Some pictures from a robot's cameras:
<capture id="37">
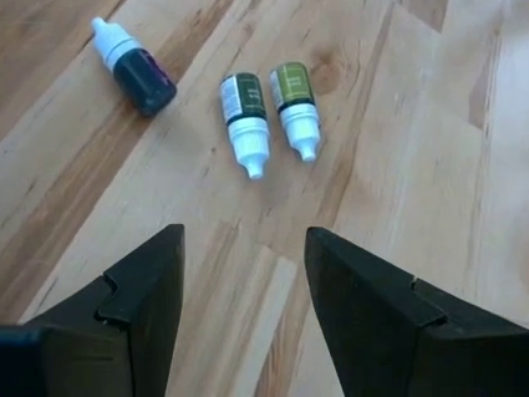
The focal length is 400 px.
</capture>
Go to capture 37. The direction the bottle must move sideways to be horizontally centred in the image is right.
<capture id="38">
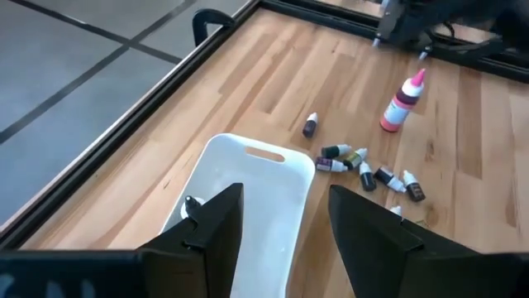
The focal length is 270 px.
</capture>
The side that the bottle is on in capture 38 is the right.
